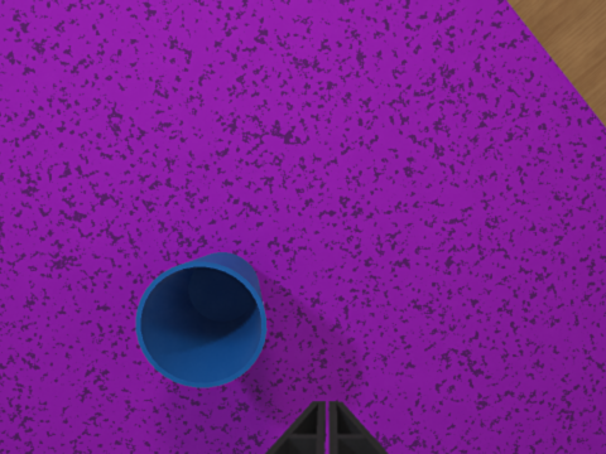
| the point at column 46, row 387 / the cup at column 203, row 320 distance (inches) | 5 |
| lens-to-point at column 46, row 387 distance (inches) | 19 |
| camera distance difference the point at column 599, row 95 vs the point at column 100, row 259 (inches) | 27 |
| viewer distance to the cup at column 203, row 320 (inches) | 18 |
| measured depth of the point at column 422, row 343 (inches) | 19 |
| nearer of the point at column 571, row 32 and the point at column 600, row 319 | point at column 600, row 319 |
